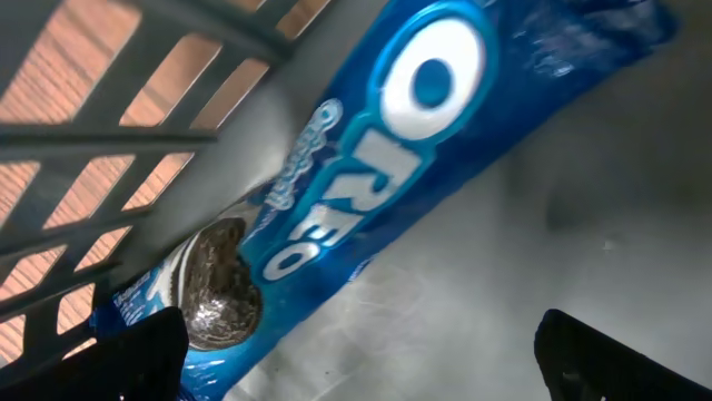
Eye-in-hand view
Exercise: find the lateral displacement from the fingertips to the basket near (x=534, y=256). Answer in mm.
right 62 mm
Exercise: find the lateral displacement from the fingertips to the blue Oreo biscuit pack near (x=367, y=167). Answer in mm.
right 3 mm
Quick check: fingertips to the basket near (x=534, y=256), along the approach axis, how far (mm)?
33 mm
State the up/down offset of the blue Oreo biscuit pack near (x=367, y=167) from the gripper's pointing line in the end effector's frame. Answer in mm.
up 39 mm
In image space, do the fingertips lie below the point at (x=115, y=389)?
no
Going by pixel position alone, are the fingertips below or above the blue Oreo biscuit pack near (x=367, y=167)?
below
